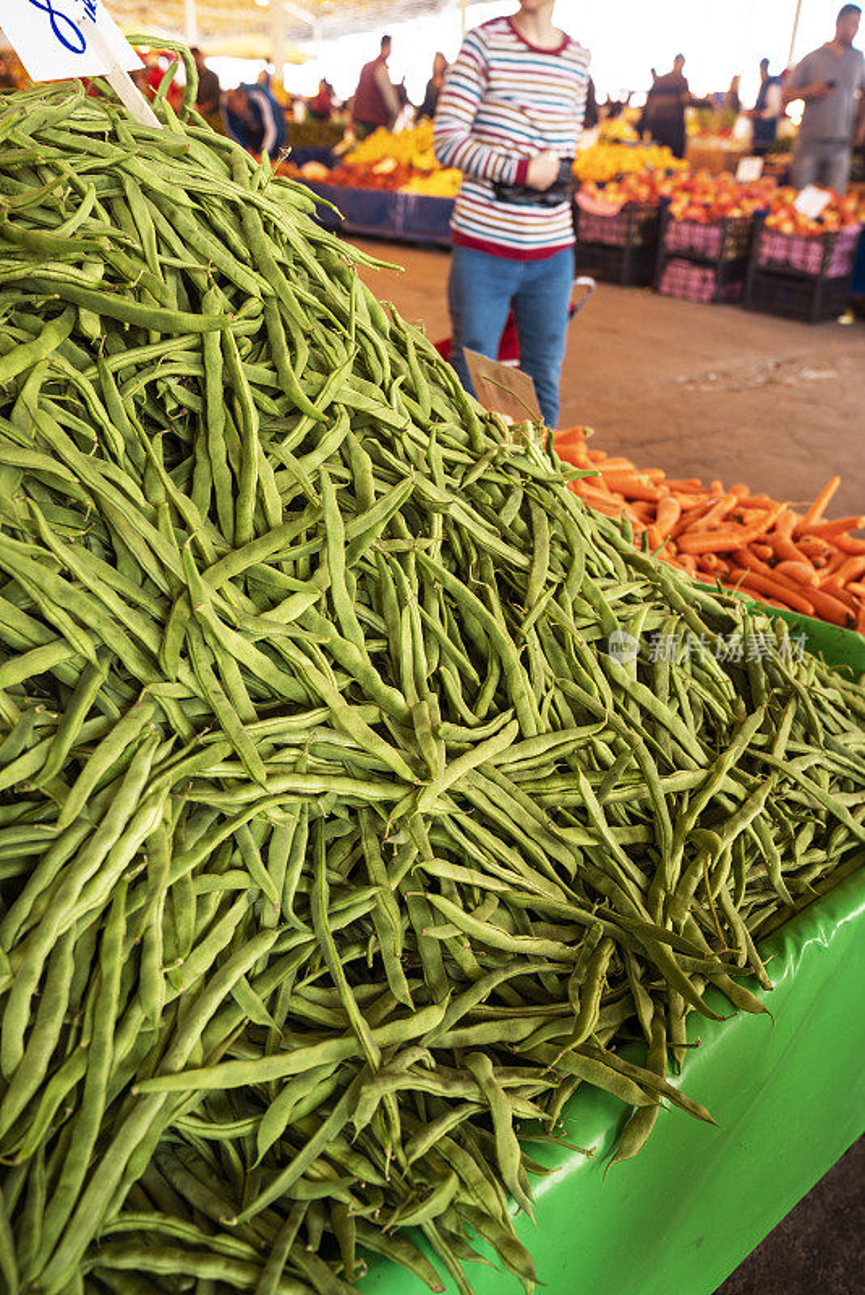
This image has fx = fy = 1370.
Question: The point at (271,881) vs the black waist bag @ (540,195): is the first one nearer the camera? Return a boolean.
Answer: true

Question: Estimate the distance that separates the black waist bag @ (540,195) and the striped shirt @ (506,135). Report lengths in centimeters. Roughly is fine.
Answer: Around 18 centimeters, point to point.

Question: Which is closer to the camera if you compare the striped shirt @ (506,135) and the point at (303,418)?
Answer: Going with the point at (303,418).

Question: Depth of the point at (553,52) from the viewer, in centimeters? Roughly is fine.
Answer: The depth is 367 centimeters.

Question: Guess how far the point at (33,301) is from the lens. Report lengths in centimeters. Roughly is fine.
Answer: About 225 centimeters from the camera.

